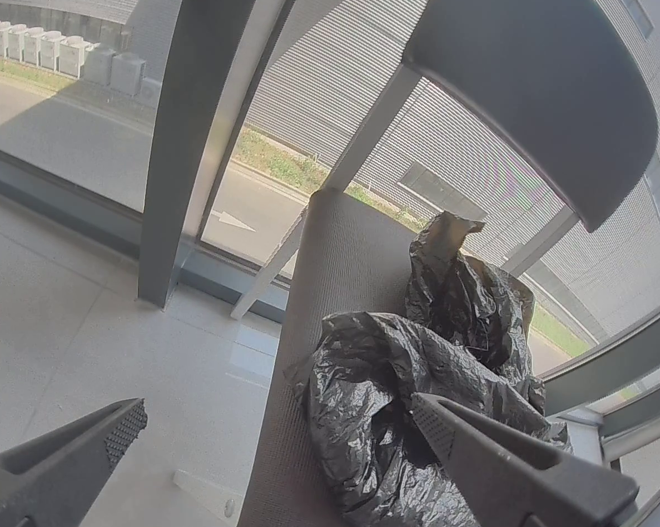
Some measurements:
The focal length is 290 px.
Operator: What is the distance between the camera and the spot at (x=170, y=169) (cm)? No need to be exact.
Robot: 30 cm
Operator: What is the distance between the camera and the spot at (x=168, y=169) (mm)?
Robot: 295 mm
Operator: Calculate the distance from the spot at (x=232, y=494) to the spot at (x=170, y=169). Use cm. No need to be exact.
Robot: 57 cm
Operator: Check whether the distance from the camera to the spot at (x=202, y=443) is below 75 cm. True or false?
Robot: true
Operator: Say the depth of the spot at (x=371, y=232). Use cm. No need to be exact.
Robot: 31 cm
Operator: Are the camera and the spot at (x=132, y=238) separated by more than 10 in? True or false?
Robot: true
